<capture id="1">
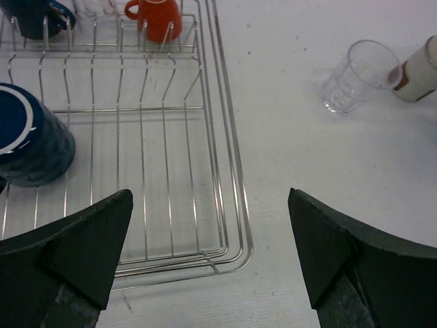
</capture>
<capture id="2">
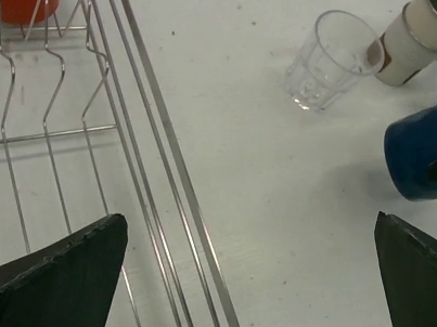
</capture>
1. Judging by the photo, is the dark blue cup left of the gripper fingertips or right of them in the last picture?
right
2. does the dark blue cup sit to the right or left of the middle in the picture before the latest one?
left
